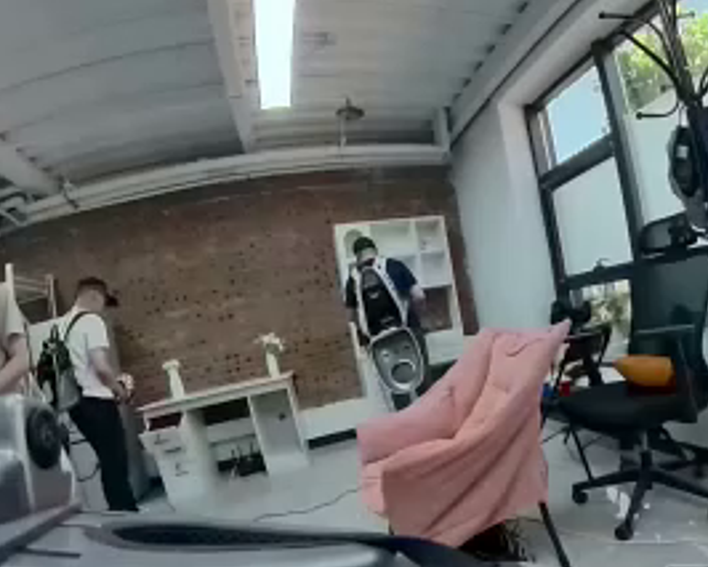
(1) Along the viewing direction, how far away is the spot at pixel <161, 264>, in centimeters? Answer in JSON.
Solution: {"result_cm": 369.8}
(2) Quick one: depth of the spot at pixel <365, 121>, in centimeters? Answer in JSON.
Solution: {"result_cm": 382.8}
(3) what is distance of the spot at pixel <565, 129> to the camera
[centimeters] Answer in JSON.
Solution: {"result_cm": 272.2}
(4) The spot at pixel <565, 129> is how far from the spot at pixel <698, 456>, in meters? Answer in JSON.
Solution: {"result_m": 2.482}
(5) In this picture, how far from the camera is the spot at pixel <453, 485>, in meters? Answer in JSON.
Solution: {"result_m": 0.986}
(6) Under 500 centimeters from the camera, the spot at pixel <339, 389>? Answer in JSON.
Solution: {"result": true}
